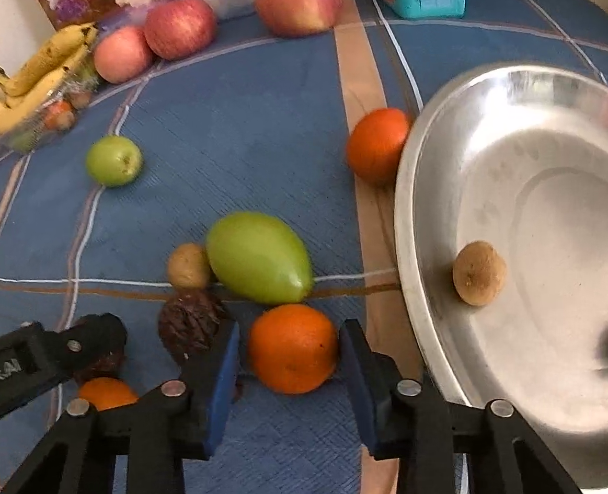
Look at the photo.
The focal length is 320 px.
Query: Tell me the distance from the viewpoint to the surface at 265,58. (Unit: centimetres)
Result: 22.5
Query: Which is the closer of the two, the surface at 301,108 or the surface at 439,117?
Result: surface at 439,117
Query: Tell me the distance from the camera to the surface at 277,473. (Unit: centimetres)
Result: 11.3
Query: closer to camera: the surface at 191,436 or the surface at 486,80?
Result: surface at 191,436
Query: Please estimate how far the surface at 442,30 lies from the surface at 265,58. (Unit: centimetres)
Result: 15.0
